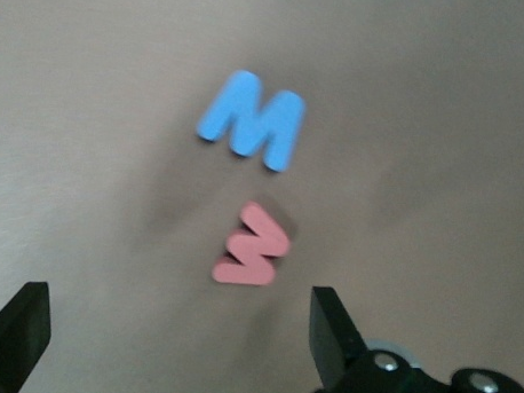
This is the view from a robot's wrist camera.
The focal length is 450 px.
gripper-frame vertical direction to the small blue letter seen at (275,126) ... up
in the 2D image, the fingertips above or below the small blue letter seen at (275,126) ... below
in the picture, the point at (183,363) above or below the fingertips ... below
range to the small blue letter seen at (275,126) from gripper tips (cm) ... 7.8
